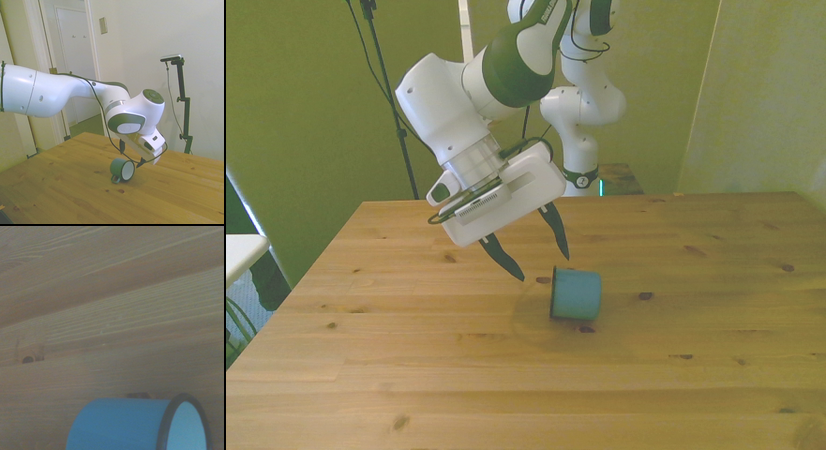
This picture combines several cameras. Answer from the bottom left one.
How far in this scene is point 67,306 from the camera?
332mm

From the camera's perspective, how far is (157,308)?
0.270 meters

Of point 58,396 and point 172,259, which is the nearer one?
point 172,259

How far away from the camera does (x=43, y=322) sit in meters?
0.347

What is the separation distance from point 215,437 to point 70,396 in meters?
0.150

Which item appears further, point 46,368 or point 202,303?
point 46,368

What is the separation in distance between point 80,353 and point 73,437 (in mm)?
121

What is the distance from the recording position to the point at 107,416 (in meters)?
0.195

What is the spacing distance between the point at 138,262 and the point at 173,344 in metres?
0.098

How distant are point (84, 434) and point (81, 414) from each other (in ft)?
0.063

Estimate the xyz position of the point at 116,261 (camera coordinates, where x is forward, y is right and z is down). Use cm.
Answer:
(30.9, 0.5, -8.4)

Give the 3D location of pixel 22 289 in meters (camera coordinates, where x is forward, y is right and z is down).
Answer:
(0.380, -0.119, -0.065)

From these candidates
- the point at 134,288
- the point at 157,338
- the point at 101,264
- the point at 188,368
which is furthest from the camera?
the point at 101,264

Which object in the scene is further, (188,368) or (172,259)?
(172,259)

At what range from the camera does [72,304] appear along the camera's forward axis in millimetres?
328

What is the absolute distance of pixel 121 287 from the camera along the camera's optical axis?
0.978 feet

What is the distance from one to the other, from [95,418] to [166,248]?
178 mm

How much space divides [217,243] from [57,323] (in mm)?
189

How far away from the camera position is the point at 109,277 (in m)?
0.310

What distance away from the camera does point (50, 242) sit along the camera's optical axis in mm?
372

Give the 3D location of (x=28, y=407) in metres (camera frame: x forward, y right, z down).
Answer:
(0.330, -0.097, 0.081)

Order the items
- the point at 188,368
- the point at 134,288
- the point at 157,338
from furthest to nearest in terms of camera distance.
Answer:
the point at 134,288
the point at 157,338
the point at 188,368

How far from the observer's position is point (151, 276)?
11.10 inches
